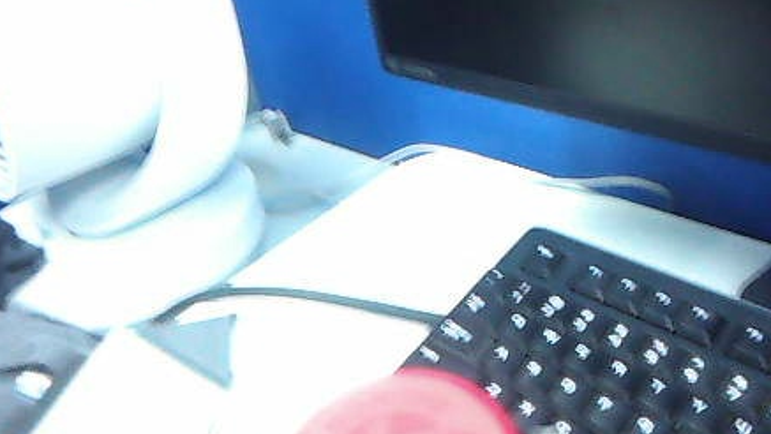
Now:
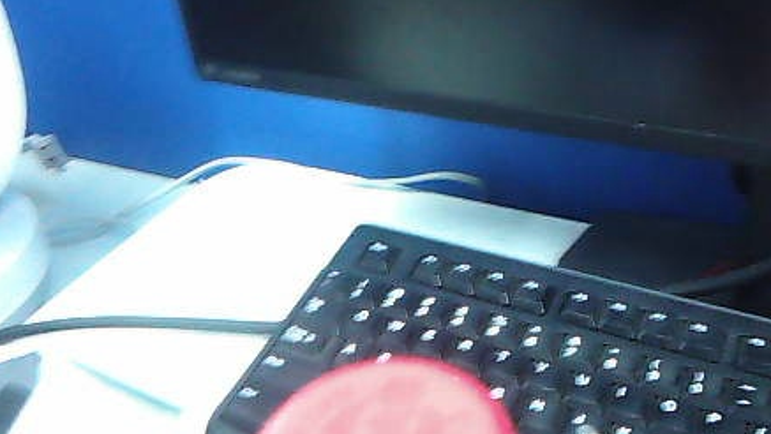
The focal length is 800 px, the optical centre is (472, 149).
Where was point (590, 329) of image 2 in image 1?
[761, 371]
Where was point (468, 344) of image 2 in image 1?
[622, 369]
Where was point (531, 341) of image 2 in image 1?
[692, 375]
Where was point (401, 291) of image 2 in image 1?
[561, 302]
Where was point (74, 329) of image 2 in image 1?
[268, 295]
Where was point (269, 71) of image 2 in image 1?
[446, 70]
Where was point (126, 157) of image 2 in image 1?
[339, 136]
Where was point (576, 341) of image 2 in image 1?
[742, 383]
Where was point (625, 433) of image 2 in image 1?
out of view
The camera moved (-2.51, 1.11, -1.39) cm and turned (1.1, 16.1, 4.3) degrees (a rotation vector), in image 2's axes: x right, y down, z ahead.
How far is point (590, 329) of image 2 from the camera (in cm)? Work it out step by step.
In image 1: (761, 371)
Lens distortion: small
Corrected for the turn = (761, 371) rotated by (-1.1, -16.1, -4.3) degrees = (541, 361)
Disparity in x = 541 − 590 = -49 px
Pixels from centre = 541 − 472 = 69 px
Depth = (focal length × move right − pixels from centre × move ahead) / disparity = (800 × (-2.51) − 69 × (-1.39)) / (-49) = (-2008 − (-95.91)) / (-49) = -1912.09 / (-49) = 39.0 cm
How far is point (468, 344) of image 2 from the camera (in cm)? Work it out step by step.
In image 1: (622, 369)
Lens distortion: small
Corrected for the turn = (622, 369) rotated by (-1.1, -16.1, -4.3) degrees = (412, 379)
Disparity in x = 412 − 468 = -56 px
Pixels from centre = 412 − 472 = -60 px
Depth = (focal length × move right − pixels from centre × move ahead) / disparity = (800 × (-2.51) − (-60) × (-1.39)) / (-56) = (-2008 − 83.4) / (-56) = -2091.4 / (-56) = 37.3 cm
